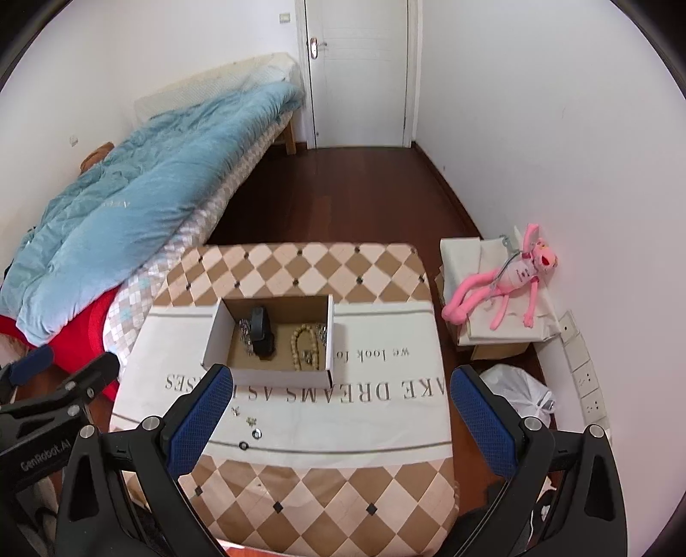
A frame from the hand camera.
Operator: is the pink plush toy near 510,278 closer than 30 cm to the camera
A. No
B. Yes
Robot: A. No
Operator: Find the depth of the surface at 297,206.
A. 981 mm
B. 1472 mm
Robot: B. 1472 mm
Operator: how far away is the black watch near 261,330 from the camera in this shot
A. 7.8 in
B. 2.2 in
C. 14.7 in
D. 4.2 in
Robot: C. 14.7 in
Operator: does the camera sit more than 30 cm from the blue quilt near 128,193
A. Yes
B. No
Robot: A. Yes
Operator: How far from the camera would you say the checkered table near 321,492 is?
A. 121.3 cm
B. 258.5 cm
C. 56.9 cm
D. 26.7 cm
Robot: D. 26.7 cm
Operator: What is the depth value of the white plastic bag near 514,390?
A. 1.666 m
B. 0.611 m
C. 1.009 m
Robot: B. 0.611 m
